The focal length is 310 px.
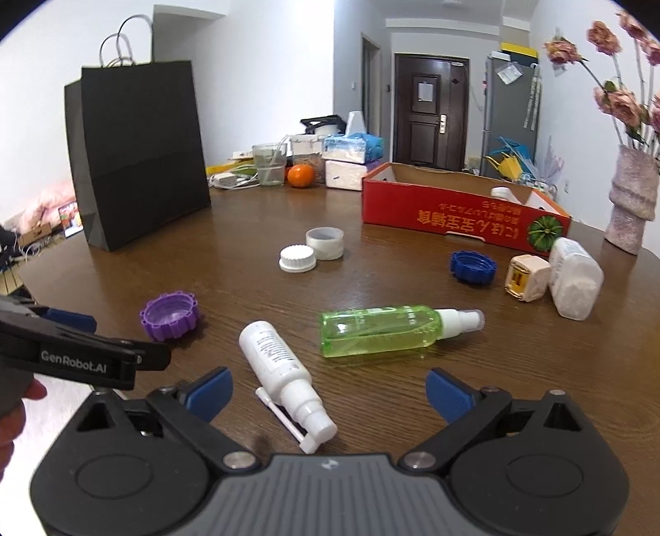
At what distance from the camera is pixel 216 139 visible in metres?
3.213

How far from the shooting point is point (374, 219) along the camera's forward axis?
1.512ft

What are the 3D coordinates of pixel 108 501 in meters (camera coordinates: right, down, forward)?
(-0.040, 0.037, 0.035)

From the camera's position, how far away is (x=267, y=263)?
1.160ft

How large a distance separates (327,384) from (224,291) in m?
0.161

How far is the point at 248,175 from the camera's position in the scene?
825mm

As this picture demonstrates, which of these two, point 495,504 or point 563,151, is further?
point 563,151

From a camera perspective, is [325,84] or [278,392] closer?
[278,392]

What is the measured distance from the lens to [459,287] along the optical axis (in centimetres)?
30.8

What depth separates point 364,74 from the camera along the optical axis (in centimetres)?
305.7

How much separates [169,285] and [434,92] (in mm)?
4988

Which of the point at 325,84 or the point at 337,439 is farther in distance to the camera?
the point at 325,84

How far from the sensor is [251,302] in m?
0.285

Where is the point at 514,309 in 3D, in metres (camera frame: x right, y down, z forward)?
(0.186, 0.011, 0.273)

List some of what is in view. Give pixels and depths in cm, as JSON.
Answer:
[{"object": "black paper bag", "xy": [137, 153], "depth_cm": 40.7}, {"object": "red box", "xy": [462, 214], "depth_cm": 40.5}, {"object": "white spray bottle", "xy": [283, 370], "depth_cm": 17.5}]

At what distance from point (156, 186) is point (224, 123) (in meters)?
3.334

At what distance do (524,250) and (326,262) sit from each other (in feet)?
0.989

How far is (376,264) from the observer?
350mm
